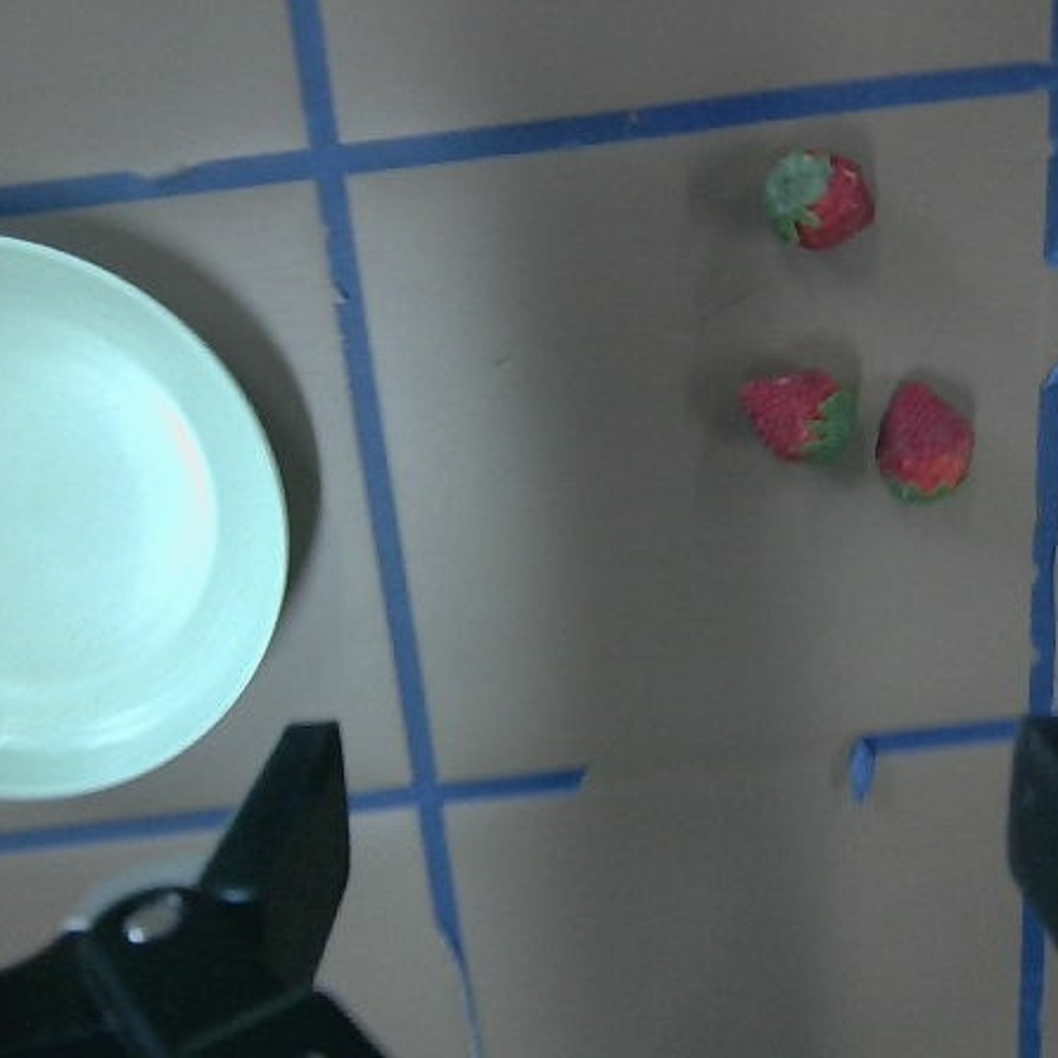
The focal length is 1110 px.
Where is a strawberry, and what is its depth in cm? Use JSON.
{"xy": [821, 202], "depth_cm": 33.6}
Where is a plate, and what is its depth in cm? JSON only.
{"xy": [51, 513], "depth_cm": 38.7}
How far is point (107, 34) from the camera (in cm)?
34.5
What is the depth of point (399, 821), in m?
0.44
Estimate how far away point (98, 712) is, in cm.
40.6
